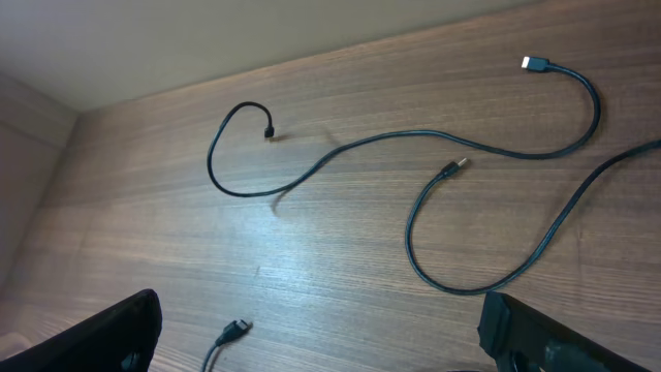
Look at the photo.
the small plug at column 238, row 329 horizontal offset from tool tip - Left by 12.1 cm.
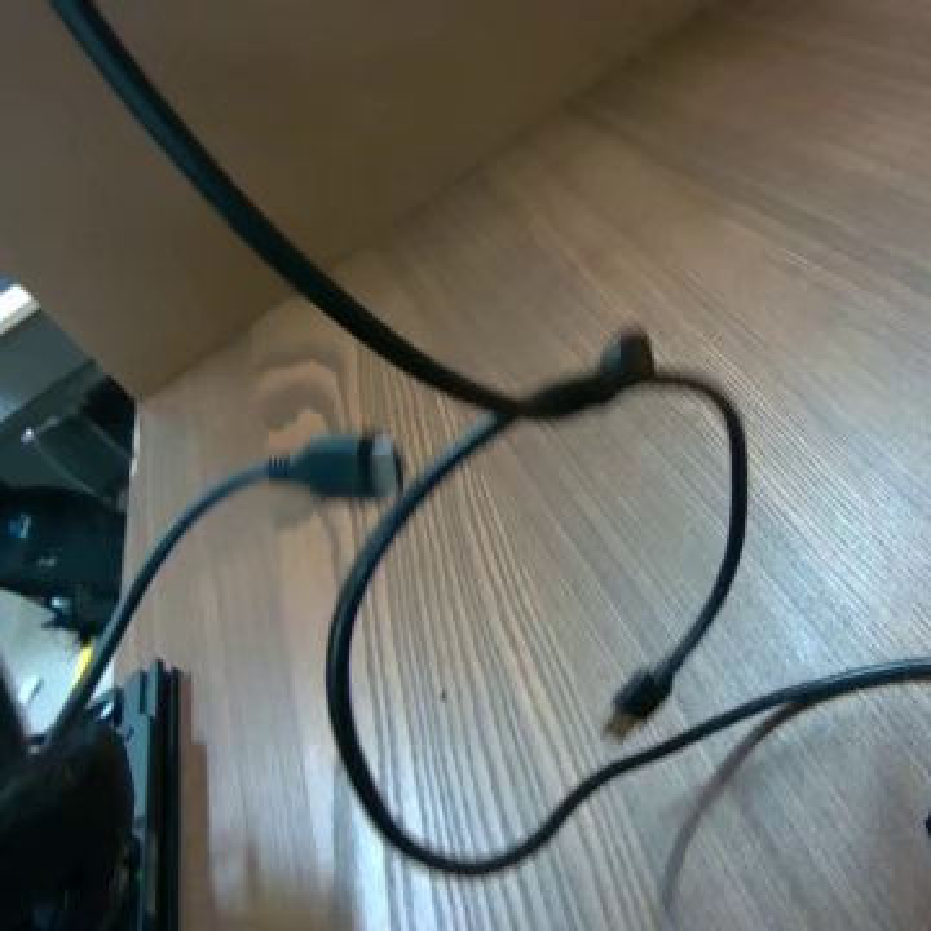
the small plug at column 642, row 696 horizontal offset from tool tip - Right by 3.9 cm.
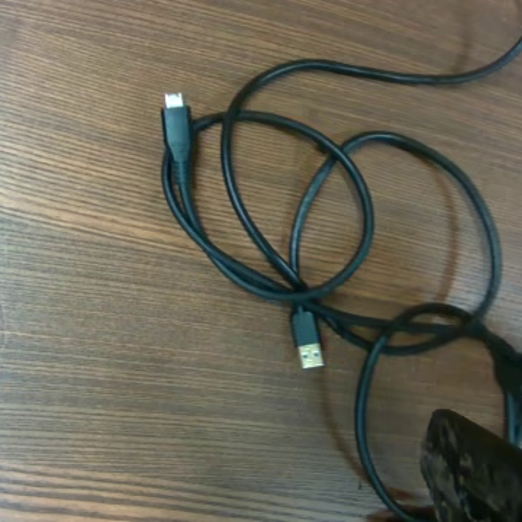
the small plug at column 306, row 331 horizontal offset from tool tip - Right by 5.6 cm.
